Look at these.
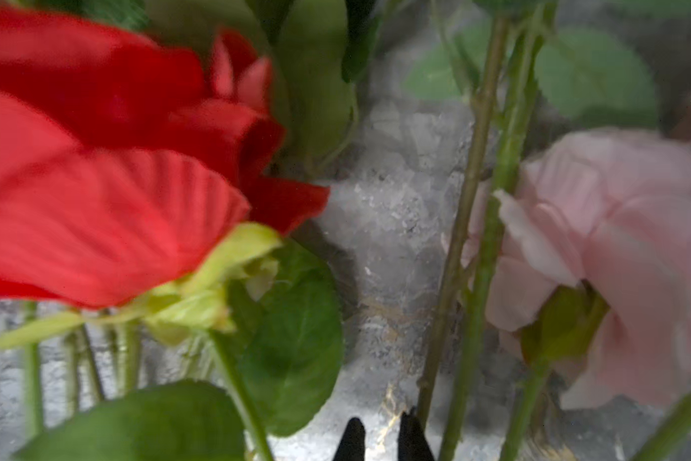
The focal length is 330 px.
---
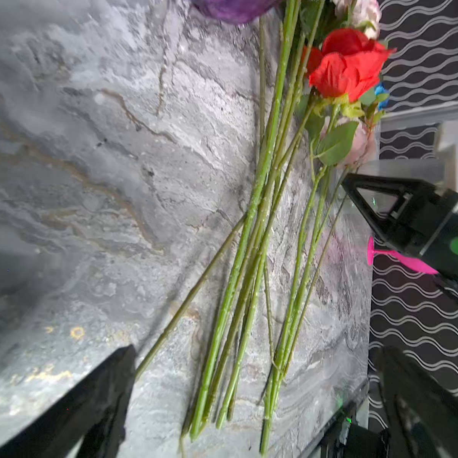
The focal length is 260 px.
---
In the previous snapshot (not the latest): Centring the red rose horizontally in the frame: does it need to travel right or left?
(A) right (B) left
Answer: (A) right
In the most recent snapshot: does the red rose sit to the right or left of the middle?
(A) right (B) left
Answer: (A) right
